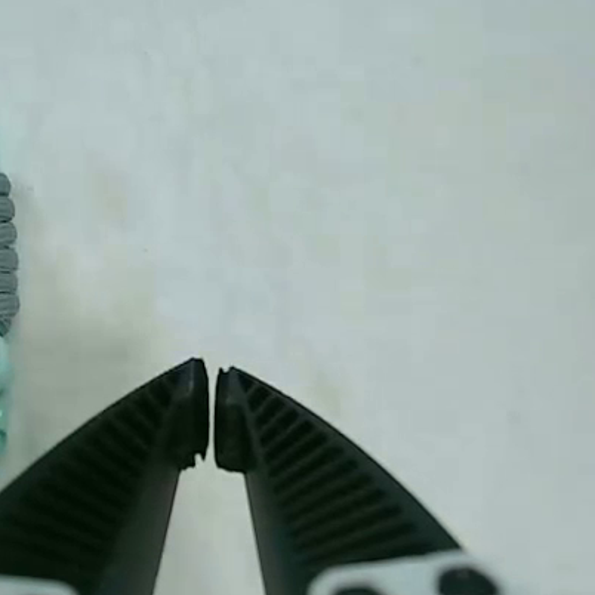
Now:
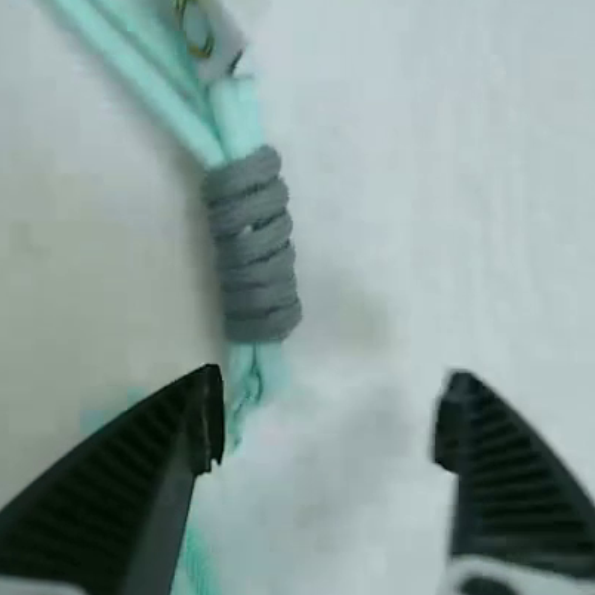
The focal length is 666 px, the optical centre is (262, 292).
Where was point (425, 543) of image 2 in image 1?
[191, 309]
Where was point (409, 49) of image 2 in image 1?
out of view
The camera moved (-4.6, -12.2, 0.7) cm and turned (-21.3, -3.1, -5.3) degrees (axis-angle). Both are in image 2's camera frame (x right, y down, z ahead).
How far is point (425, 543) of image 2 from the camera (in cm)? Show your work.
Same point in image 1: (191, 309)
Lens distortion: small
Corrected for the turn = (191, 309) rotated by (21.3, 3.1, 5.3) degrees = (235, 47)
Disparity in y = 47 − 543 = -496 px
Pixels from centre = 47 − 292 = -245 px
Depth = (focal length × move down − pixels from centre × move ahead) / disparity = (666 × (-12.2) − (-245) × 0.7) / (-496) = (-8125.2 − (-171.5)) / (-496) = -7953.7 / (-496) = 16.0 cm
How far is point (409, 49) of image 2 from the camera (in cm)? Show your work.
Same point in image 1: out of view, so can't triangulate
Estimated depth ≈ 13.2 cm
